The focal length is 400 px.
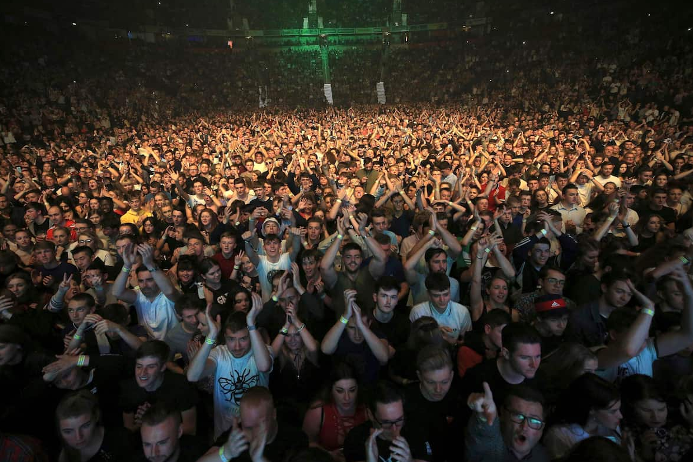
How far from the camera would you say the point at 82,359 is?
9.76 feet

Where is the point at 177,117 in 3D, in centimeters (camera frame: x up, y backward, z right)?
(693, -2374, -1030)

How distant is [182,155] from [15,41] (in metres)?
18.2

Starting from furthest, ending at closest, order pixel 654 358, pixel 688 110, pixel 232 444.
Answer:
pixel 688 110
pixel 654 358
pixel 232 444

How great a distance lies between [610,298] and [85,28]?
35.8m

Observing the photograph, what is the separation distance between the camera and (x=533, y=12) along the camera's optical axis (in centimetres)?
3079

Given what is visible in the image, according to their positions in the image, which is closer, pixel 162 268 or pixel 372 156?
pixel 162 268

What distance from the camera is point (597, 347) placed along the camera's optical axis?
3234 mm

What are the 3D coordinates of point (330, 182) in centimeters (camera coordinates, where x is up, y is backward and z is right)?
(105, -846, -35)

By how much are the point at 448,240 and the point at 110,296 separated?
4030mm

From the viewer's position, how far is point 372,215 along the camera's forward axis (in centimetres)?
566

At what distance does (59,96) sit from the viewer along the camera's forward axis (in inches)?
754

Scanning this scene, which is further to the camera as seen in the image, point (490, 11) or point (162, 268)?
point (490, 11)

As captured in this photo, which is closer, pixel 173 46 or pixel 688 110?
pixel 688 110

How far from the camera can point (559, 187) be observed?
7747 mm

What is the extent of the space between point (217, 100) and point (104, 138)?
13.9m

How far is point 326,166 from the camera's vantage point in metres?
10.2

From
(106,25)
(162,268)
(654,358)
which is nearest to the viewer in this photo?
(654,358)

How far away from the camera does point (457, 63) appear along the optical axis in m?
32.4

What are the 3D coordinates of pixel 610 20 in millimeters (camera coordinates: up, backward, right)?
(12852, -24517, 16109)

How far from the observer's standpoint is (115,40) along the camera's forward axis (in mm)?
29358

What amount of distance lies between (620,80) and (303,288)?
2087cm

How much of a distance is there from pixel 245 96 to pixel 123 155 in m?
20.2
